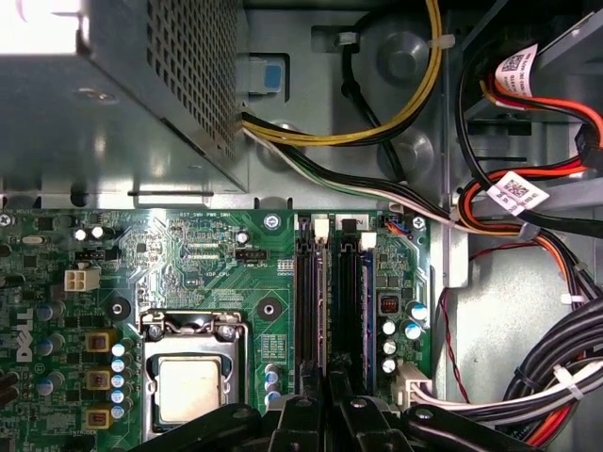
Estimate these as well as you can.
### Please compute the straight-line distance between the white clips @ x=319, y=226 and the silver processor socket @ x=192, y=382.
0.096 metres

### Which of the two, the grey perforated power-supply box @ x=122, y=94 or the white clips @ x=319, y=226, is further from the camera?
the white clips

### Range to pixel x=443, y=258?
0.194 metres

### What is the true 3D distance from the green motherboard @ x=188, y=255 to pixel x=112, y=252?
0.038 metres

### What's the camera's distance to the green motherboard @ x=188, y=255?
0.184 metres

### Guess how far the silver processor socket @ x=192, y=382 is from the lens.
0.177 metres

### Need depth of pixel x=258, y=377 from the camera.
0.183 metres

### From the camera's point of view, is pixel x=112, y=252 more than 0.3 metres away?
no

